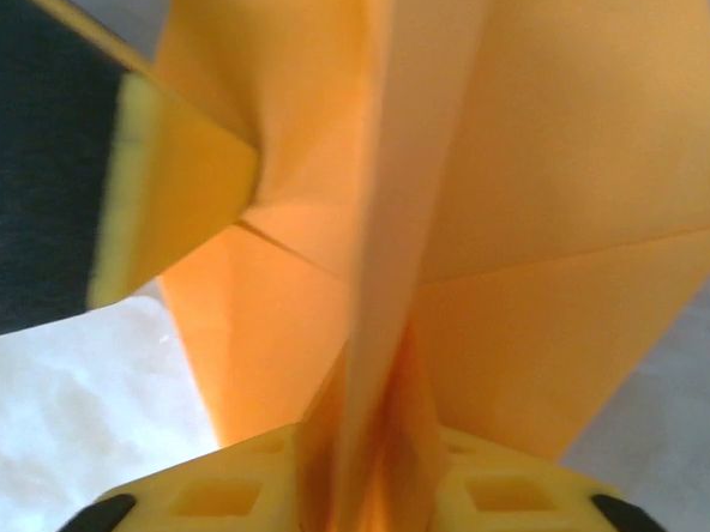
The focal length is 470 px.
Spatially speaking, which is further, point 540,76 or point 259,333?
point 259,333

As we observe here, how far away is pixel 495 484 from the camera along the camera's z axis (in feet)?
0.229

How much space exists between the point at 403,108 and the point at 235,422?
81 millimetres

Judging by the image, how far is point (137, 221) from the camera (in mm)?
69

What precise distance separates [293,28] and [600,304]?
8.1cm

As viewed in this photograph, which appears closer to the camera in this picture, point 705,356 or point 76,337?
point 705,356

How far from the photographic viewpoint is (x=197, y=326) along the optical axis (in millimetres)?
113

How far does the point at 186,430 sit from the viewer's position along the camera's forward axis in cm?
11.9

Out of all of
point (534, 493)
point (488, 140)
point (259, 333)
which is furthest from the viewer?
point (259, 333)

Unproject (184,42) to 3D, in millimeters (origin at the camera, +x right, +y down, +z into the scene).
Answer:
(-38, -49, 104)

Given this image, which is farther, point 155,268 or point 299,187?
point 299,187

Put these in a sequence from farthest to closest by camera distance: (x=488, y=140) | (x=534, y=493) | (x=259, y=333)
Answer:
1. (x=259, y=333)
2. (x=488, y=140)
3. (x=534, y=493)

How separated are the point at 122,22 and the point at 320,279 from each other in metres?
0.076

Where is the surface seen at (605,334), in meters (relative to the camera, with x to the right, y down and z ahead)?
(0.046, 0.013, 0.086)

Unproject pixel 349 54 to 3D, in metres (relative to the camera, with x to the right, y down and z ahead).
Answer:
(-0.001, -0.042, 0.094)

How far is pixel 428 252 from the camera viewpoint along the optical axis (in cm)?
9.4

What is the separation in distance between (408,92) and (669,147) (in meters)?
0.047

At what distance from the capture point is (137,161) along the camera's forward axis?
2.55 inches

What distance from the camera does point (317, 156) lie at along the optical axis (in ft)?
0.322

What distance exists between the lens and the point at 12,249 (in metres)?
0.062

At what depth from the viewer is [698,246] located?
0.080 m

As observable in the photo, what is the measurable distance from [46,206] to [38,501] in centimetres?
12.1
